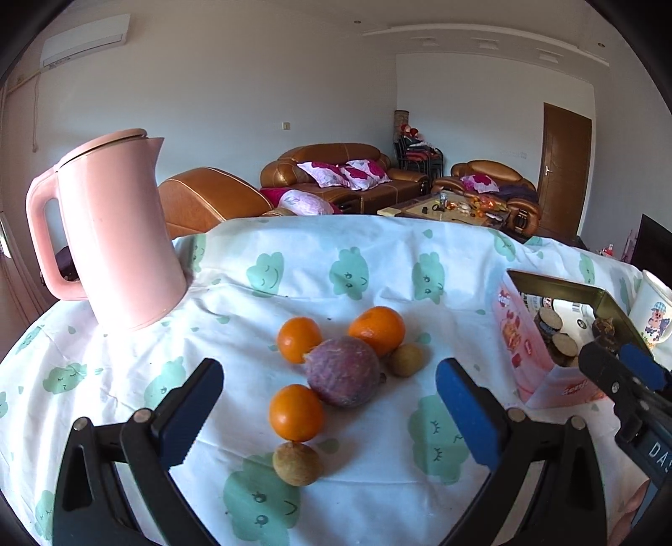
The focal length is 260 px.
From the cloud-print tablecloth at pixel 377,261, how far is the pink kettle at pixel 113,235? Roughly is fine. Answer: My estimate is 29 cm.
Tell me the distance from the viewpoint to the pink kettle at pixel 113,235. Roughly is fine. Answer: Around 19 cm.
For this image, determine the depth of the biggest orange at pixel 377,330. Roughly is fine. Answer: 18 cm.
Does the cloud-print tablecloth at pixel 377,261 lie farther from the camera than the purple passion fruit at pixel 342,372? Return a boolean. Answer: true
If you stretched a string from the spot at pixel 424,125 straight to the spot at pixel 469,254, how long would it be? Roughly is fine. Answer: I'd say 453 cm.
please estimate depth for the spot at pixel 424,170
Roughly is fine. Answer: Close to 350 cm.
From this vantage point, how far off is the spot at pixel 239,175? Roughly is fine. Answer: The spot at pixel 239,175 sits about 225 cm away.
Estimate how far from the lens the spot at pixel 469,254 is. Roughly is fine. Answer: Roughly 27 cm from the viewpoint.
